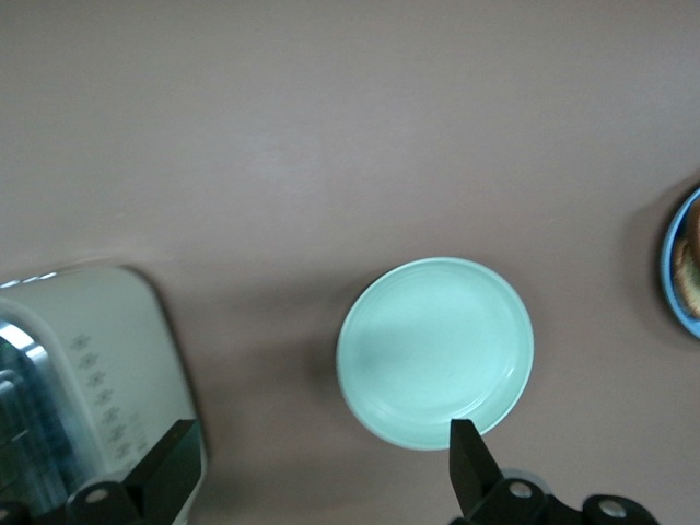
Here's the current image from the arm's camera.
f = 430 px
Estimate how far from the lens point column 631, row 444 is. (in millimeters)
The depth is 478 millimeters.

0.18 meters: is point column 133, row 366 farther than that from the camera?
yes

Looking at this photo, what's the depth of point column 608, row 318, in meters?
0.456 meters, roughly.

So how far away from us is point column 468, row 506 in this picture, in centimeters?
Roughly 12.2 centimeters.

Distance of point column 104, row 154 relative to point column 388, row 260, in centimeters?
I get 29.0 centimeters.

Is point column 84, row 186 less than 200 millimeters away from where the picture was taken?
no

